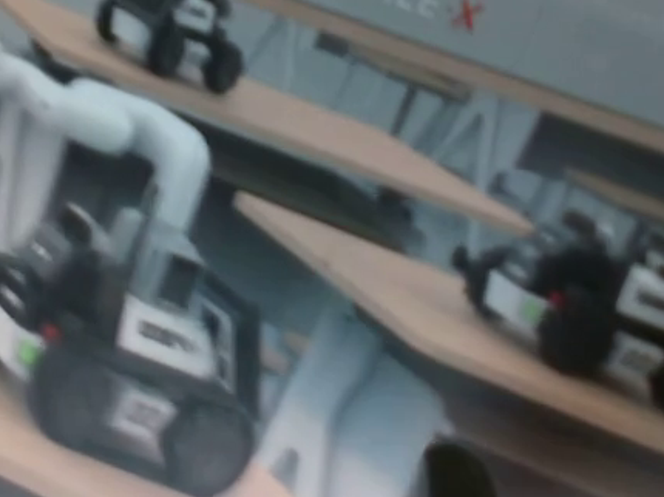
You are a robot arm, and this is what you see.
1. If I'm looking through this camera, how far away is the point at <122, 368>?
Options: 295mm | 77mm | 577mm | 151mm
151mm
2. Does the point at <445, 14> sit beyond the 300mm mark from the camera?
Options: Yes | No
No
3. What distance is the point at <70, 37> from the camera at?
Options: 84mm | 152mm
152mm
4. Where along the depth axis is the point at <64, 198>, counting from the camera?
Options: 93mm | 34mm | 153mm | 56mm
153mm
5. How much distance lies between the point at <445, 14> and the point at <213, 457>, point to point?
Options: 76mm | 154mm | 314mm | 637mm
76mm
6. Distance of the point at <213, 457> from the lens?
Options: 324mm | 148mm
148mm
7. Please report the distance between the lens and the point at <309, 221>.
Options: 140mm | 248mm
140mm
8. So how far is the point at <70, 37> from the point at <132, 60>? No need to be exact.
13mm
